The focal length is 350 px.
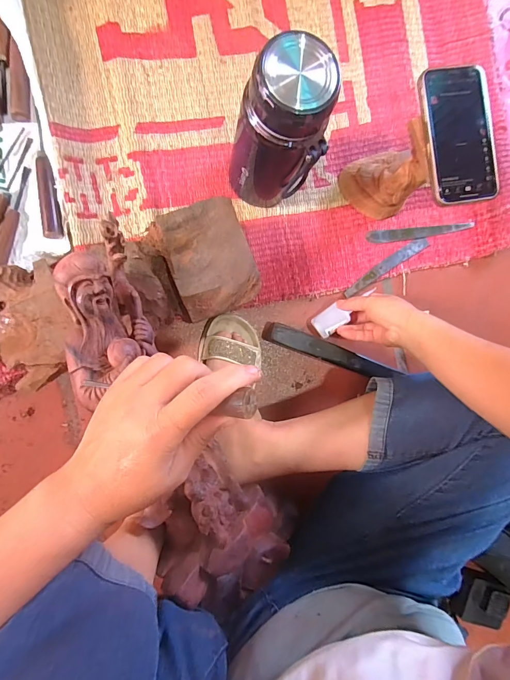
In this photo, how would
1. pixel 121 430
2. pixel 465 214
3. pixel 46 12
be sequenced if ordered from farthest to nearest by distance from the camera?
pixel 465 214
pixel 46 12
pixel 121 430

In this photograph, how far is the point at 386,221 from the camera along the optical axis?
570 millimetres

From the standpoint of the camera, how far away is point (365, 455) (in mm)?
396

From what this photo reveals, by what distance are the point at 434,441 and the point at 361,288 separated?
26.4 cm

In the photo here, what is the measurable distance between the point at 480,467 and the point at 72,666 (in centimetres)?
37.1

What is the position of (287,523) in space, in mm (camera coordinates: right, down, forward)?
(43, 246, 466)

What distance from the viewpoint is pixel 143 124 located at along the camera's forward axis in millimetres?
503

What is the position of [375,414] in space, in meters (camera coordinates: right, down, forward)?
(0.141, 0.087, 0.408)

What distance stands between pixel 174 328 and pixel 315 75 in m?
0.34

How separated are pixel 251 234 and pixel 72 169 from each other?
0.845 ft

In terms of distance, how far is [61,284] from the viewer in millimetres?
331

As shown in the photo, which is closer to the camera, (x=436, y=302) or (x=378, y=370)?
(x=378, y=370)

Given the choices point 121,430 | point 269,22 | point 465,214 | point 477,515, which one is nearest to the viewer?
point 121,430

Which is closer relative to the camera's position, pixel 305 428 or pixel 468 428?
pixel 468 428

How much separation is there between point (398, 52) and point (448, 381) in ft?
1.75

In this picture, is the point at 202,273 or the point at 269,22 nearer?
the point at 202,273

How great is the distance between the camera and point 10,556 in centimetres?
20.5

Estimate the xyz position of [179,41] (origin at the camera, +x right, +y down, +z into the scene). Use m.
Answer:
(-0.111, -0.438, 0.510)

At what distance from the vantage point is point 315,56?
327 millimetres

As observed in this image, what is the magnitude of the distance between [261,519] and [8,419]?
37.0 cm

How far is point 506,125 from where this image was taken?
0.58 meters

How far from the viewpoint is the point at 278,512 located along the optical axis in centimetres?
44.3

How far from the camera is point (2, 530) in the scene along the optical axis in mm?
214
